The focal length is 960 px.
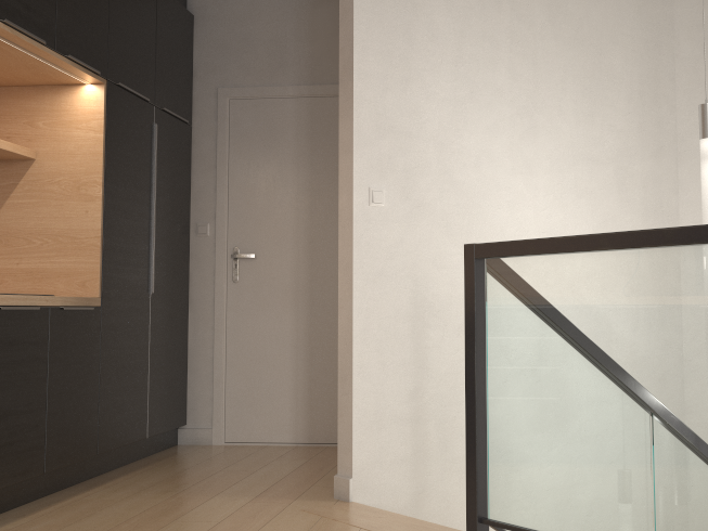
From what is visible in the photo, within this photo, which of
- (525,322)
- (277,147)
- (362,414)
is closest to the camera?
(525,322)

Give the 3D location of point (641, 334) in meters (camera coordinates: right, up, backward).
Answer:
(0.79, -0.19, -2.60)

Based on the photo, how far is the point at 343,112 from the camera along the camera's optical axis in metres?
4.14

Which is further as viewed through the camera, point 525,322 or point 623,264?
point 525,322

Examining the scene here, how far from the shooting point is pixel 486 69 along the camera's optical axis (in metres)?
4.53

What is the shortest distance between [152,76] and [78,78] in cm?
72

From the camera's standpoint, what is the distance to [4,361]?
12.5 feet

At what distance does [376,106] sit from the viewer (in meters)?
4.15

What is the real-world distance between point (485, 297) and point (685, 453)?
890 millimetres

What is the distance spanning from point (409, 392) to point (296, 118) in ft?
7.26

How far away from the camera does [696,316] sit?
246cm

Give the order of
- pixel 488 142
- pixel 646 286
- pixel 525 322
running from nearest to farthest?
1. pixel 646 286
2. pixel 525 322
3. pixel 488 142

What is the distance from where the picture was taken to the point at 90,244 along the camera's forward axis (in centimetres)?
465

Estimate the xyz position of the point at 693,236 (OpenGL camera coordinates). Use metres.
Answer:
(0.88, 0.07, -2.45)

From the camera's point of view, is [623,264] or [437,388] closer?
[623,264]

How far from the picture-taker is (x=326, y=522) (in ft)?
11.9

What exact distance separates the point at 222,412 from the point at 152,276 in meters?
1.01

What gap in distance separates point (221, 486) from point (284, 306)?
5.00ft

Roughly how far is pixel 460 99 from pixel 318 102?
1.52 meters

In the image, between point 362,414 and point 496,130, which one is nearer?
point 362,414

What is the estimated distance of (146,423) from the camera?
17.1ft

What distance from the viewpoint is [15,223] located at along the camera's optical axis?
4.72m

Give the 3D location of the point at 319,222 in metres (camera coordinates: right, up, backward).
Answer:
(-0.20, 0.26, -5.72)
